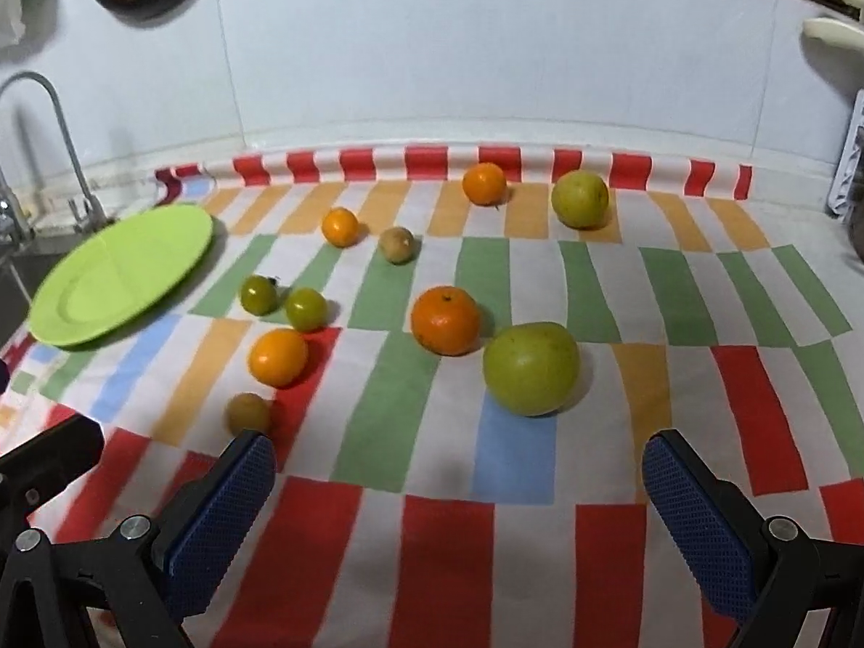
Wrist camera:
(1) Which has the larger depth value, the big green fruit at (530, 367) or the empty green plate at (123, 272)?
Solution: empty green plate
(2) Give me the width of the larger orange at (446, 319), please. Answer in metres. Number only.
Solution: 0.042
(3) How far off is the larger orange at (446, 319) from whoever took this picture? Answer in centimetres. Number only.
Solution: 25.1
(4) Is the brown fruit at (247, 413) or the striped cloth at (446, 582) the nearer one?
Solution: striped cloth
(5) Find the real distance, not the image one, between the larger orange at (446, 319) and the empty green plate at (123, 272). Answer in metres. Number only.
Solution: 0.341
